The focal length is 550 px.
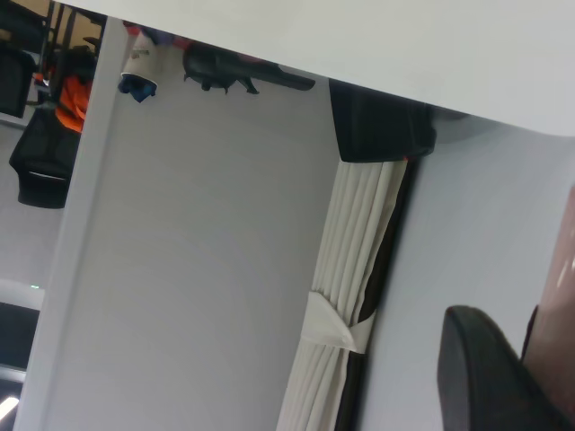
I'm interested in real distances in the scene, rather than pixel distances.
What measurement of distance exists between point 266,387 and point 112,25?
112.3 cm

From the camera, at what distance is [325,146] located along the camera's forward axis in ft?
5.18

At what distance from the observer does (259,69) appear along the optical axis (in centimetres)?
140.3

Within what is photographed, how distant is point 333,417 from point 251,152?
75.0 cm

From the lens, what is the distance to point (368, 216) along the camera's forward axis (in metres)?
1.33

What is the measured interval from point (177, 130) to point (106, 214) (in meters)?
0.32

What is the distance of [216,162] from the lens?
5.195 feet

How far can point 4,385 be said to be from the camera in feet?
14.29

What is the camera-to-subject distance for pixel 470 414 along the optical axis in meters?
0.09

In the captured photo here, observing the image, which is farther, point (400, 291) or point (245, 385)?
point (245, 385)

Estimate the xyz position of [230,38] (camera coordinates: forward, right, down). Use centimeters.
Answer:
(56.7, -6.5, -18.9)

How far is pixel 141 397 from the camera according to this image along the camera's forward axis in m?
1.62

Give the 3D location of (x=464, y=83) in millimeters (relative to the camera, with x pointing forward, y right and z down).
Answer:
(536, 165, -134)

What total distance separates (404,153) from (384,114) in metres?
0.12

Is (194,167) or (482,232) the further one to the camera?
(194,167)

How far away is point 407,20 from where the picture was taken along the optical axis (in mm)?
417

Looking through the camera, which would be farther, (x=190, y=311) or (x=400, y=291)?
(x=190, y=311)
